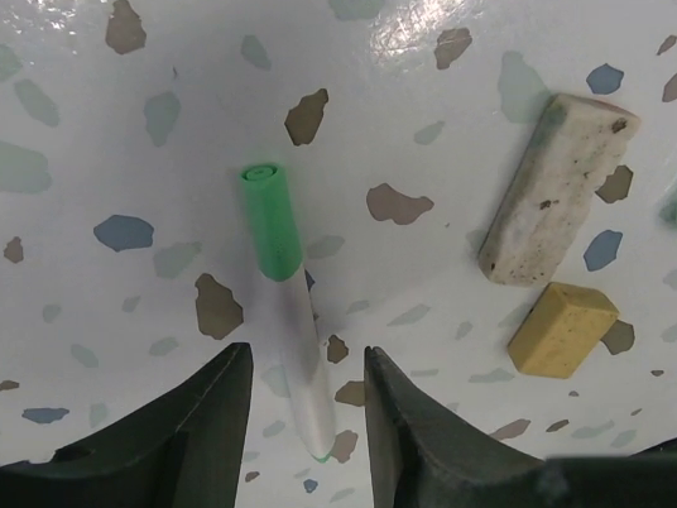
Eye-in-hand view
(1) Camera distance of the spot at pixel [537, 412], in centimetres? Tell me briefly.
Solution: It's about 20.6 centimetres away.
(2) Which is the more distant of the spot at pixel [604, 271] and the spot at pixel [611, 423]? Tell me briefly.
Solution: The spot at pixel [611, 423] lies farther out.
(3) the camera and the spot at pixel [203, 185] more than 5.3 centimetres apart?
Solution: Yes
(4) Need the closer of the spot at pixel [236, 335] and the spot at pixel [195, 87] to the camera. Tell me briefly.
Solution: The spot at pixel [195, 87] is closer.
(5) Give me the range from the camera to the spot at pixel [305, 249]. I need it in centimetres. Tell me briefly.
Solution: About 14.6 centimetres.
(6) The spot at pixel [537, 412] is how far from the spot at pixel [305, 249], in centimetres? Tell me briefly.
Solution: Roughly 13.1 centimetres in a straight line.
